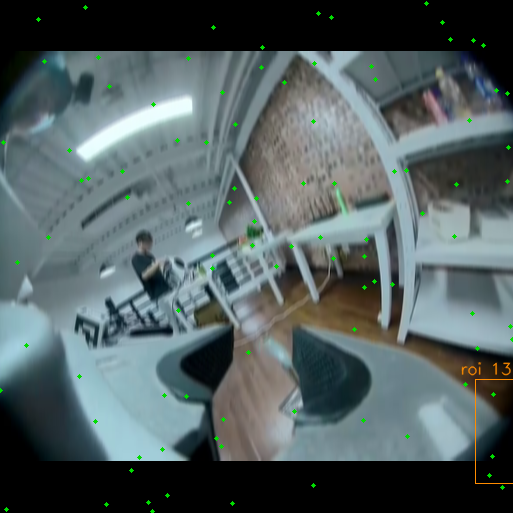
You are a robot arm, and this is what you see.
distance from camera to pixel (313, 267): 6.2 feet
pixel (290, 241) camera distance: 3.7 feet
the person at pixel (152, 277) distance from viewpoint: 4.3 feet
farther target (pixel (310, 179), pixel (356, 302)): Pixel (310, 179)
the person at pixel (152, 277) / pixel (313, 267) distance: 7.0 feet
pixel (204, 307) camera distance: 5.9 feet
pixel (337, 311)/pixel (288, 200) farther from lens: Pixel (288, 200)
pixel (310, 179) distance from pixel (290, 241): 2.5 feet
